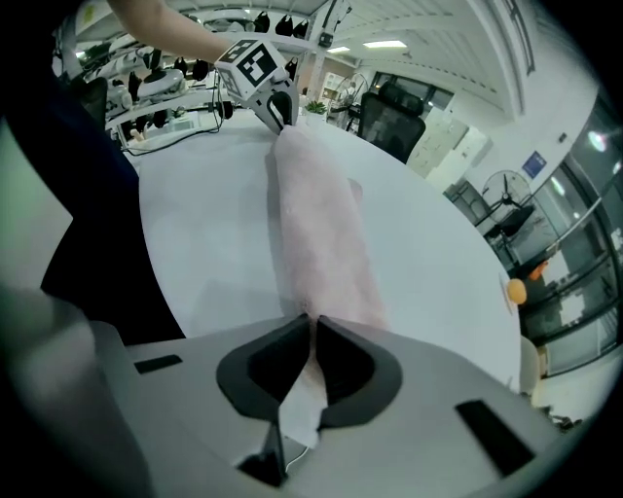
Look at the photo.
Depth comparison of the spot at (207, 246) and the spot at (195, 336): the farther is the spot at (207, 246).
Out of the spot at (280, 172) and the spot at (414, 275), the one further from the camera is the spot at (280, 172).
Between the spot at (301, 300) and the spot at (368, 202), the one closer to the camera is the spot at (301, 300).
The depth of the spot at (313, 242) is fourteen centimetres.
